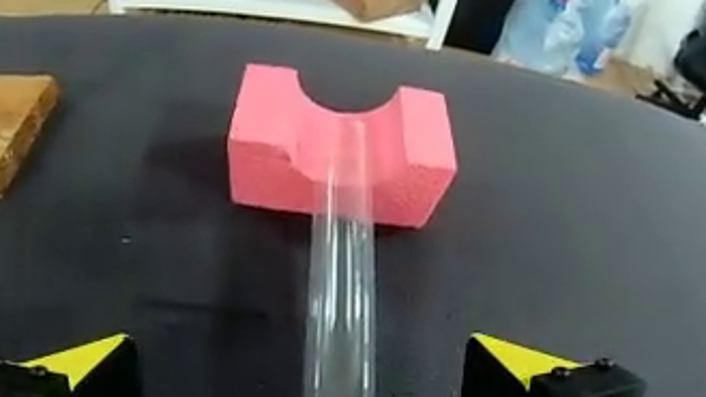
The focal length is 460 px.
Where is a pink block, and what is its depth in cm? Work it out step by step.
Location: (282, 138)
Endpoints: (229, 130), (456, 167)
Apparent span = sqrt((456 - 229)^2 + (167 - 130)^2) = 230 px
Real span ≈ 8.1 cm
Depth = focal length * real span / apparent span = 460 * 8.1 / 230 = 16.2 cm
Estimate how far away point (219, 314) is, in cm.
14.9
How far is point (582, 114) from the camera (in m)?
0.26
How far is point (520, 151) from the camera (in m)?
0.23
